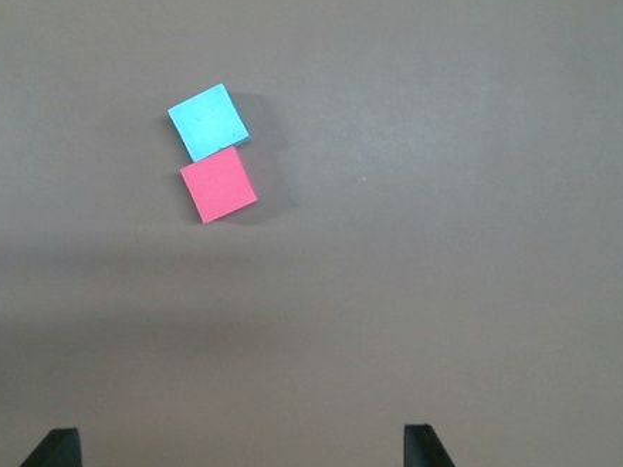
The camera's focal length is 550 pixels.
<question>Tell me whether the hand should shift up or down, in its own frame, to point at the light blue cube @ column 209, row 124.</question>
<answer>Up.</answer>
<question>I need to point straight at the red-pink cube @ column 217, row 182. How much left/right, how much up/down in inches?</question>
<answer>1.9 inches to the left, 2.6 inches up.</answer>
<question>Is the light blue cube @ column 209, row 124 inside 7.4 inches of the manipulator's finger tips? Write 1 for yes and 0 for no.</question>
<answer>0</answer>
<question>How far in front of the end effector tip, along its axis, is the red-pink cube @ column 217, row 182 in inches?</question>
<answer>15.6 inches.</answer>
